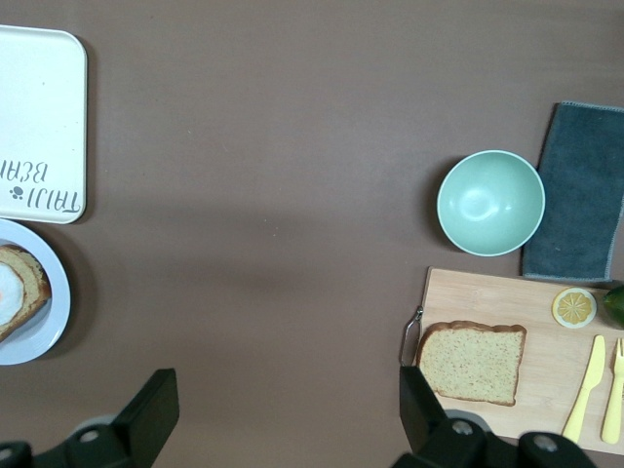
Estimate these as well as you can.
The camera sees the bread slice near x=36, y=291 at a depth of 53 centimeters.
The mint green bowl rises 5 centimeters from the table.
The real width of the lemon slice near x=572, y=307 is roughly 6 centimeters.
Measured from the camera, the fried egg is 53 centimeters away.
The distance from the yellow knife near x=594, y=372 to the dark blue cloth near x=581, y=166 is 30 centimeters.
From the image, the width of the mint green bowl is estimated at 13 centimeters.
